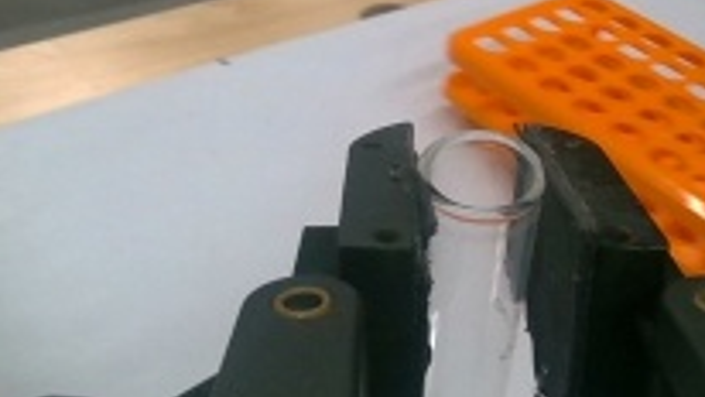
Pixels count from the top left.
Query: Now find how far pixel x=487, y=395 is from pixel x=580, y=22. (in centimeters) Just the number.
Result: 35.5
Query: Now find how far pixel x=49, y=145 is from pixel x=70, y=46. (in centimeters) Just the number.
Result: 12.9
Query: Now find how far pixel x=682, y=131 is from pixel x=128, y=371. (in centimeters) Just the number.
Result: 26.3
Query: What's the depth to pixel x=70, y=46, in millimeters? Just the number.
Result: 476
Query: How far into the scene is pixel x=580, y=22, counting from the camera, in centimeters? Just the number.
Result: 41.4
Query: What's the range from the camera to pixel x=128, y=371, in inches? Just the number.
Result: 11.0
